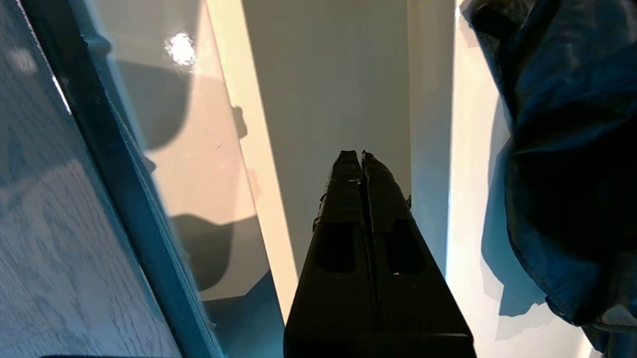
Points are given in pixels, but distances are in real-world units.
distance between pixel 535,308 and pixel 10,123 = 20.0 inches
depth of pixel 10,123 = 14.9 inches
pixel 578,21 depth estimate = 3.7 inches
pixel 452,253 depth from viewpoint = 5.3 inches
